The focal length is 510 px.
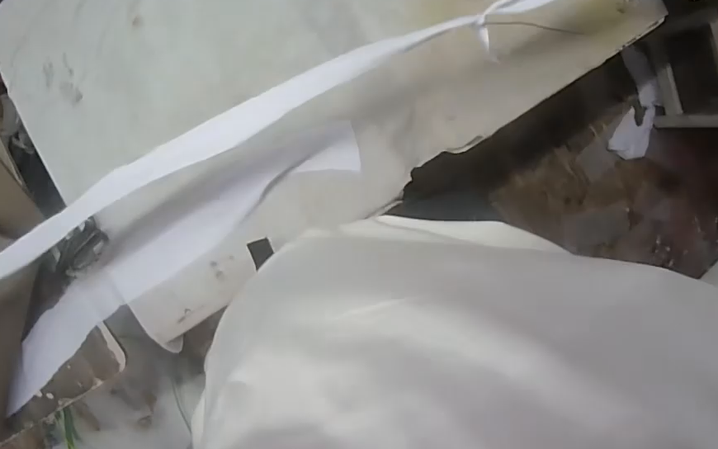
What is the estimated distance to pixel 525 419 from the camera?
0.682 ft

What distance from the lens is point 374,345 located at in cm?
29.2

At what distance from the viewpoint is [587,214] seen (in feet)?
4.679

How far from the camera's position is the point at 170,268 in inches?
24.60

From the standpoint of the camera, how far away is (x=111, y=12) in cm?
57.8

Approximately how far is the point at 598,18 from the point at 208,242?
590mm

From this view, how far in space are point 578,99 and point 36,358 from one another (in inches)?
56.96

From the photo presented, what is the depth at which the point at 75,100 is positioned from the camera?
1.942ft

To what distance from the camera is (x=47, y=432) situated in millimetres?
1477

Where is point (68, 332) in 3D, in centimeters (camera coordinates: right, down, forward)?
(-41.6, 15.8, 63.8)

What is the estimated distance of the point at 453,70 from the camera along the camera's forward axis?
0.593m

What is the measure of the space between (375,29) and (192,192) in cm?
30.4

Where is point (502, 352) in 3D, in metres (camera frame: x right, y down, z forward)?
(0.072, 0.065, 0.247)

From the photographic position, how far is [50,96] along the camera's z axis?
589 mm

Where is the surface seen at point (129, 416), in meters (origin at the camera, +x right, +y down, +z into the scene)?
(-0.759, 0.644, 1.494)
